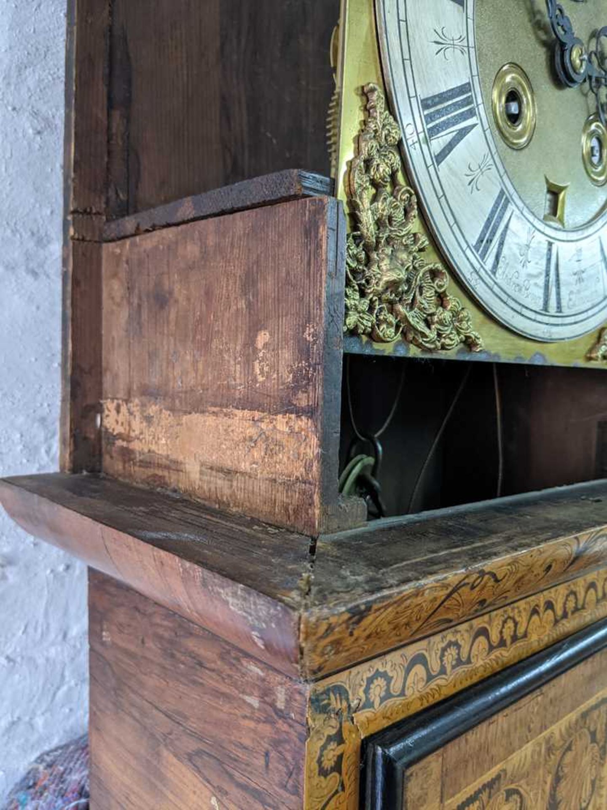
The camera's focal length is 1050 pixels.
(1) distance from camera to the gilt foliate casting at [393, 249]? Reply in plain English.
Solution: Around 37.8 cm.
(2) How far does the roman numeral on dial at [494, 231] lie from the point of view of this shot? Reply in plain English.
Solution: Close to 42.0 cm.
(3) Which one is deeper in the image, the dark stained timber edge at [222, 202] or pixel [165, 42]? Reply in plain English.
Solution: Pixel [165, 42] is farther.
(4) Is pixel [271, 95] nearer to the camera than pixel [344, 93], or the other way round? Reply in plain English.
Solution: Pixel [344, 93] is closer to the camera.
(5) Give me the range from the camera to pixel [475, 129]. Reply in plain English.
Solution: It's roughly 41.2 cm from the lens.
